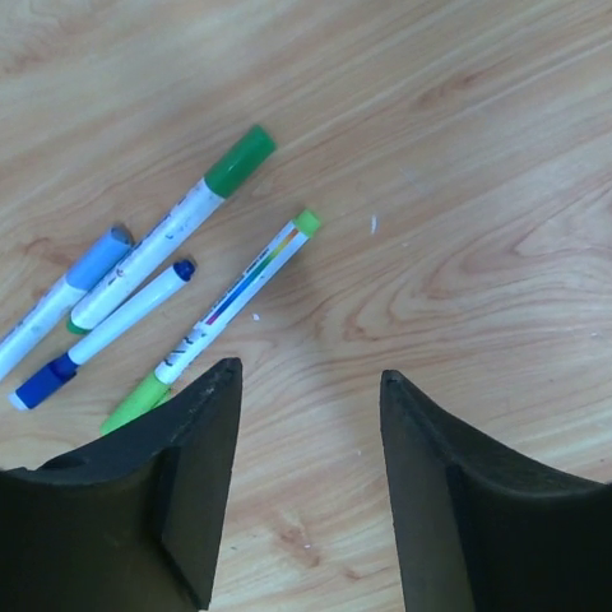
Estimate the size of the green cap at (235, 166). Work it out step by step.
True size ≈ 3.1 cm
Opposite edges: (211, 191), (268, 134)
Size in pixels = √((268 - 211)² + (191 - 134)²) = 81 px
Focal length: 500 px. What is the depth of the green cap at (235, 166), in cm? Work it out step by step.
Depth = focal length · true size / size in pixels = 500 · 3.1 / 81 = 19.1 cm
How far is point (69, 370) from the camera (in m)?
0.228
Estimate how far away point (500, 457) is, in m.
0.080
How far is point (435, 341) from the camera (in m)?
0.213
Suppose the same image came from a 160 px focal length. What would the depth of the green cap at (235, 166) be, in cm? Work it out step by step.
Depth = focal length · true size / size in pixels = 160 · 3.1 / 81 = 6.1 cm
